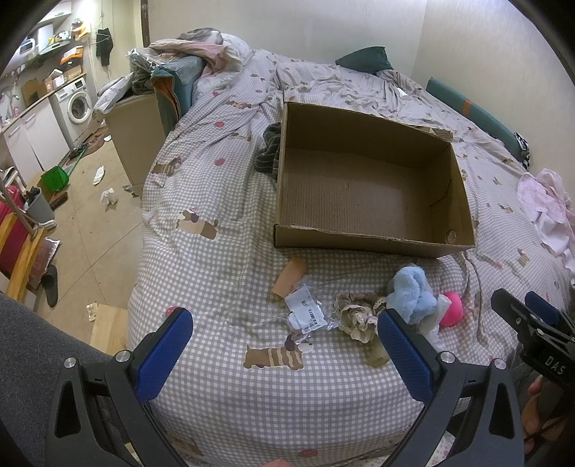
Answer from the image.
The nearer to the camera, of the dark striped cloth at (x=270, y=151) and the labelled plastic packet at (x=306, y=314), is the labelled plastic packet.
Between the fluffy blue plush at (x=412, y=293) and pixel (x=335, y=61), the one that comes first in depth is the fluffy blue plush at (x=412, y=293).
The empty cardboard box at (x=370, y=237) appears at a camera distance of 0.223 m.
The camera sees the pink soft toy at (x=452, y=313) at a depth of 0.223 m.
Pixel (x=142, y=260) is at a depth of 0.289 m.
